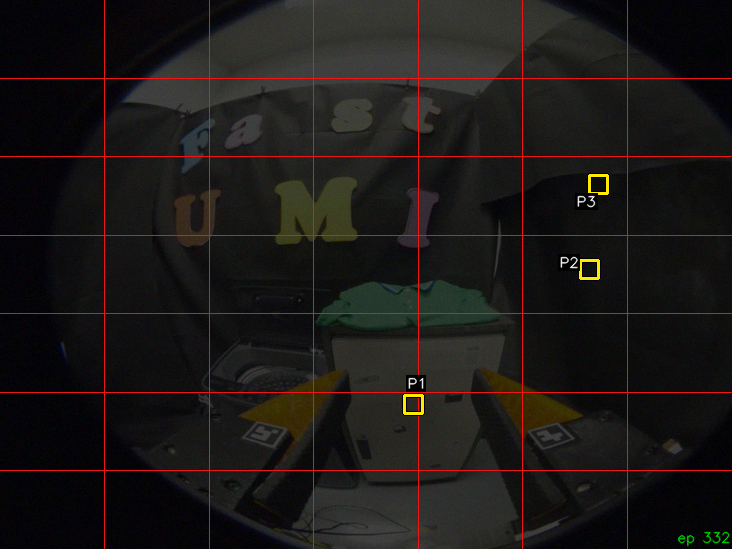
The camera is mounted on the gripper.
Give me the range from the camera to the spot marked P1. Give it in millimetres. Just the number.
473

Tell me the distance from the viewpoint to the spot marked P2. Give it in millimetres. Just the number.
467

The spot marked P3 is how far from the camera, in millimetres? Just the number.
375

